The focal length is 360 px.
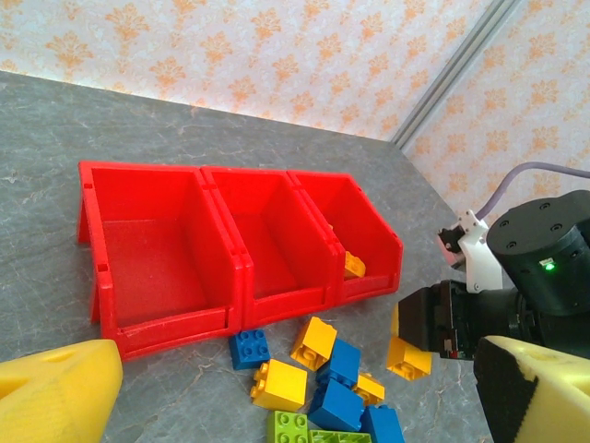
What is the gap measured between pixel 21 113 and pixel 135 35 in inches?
8.07

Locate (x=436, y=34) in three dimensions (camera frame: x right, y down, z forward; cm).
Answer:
(32.0, -41.1, 78.7)

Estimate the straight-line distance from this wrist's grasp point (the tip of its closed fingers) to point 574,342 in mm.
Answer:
253

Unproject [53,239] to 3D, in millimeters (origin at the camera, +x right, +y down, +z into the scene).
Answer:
(-235, 17, 356)

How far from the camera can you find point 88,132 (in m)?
0.48

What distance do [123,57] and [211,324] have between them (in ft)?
1.53

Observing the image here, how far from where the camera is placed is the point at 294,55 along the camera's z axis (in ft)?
2.26

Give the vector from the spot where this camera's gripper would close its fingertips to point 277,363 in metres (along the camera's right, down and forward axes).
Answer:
(-0.013, 0.096, 0.243)

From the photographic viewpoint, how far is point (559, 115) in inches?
27.90

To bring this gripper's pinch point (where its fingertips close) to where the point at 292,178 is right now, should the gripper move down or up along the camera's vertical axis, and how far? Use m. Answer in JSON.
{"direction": "up", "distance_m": 0.092}

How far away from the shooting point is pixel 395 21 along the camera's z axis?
72.0 centimetres

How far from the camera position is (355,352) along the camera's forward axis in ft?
1.26

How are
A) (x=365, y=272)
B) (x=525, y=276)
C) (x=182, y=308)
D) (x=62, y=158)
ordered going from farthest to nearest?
(x=365, y=272) > (x=62, y=158) > (x=182, y=308) > (x=525, y=276)

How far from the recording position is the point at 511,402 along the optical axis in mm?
78

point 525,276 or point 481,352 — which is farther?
point 525,276

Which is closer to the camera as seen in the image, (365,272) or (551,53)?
(365,272)

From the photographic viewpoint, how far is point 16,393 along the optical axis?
6.6 cm

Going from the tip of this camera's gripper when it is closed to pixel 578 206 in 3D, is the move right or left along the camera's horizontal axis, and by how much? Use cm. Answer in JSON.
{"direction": "right", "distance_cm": 18.2}

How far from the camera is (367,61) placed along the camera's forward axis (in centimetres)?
76.7

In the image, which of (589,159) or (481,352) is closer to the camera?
(481,352)

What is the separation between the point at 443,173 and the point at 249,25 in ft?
1.92

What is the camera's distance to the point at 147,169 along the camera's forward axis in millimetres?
367

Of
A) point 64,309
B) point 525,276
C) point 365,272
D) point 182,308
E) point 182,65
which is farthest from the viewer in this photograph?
point 182,65

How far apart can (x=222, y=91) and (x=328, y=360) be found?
20.58 inches

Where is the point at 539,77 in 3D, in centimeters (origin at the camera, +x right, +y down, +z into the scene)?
(51.0, -29.7, 73.4)

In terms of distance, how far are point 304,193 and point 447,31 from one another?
23.78 inches

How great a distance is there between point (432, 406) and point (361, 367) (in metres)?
0.10
